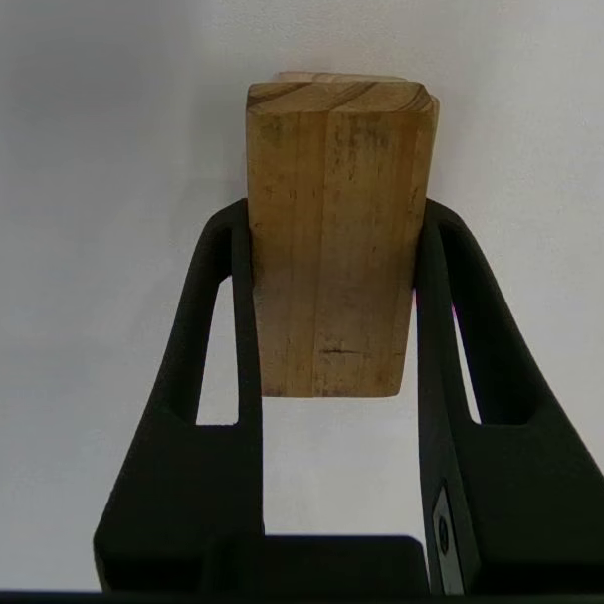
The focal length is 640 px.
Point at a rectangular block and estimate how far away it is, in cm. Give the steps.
Pixel: (336, 236)
Endpoints: (250, 234), (419, 234)
Size in pixels = 419 − 250 = 169 px
Real size ≈ 3.7 cm
Depth = focal length × real size / size in pixels = 640 × 3.7 / 169 = 14.0 cm
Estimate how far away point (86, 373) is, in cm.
20.0
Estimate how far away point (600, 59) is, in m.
0.18
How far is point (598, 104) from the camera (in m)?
0.19
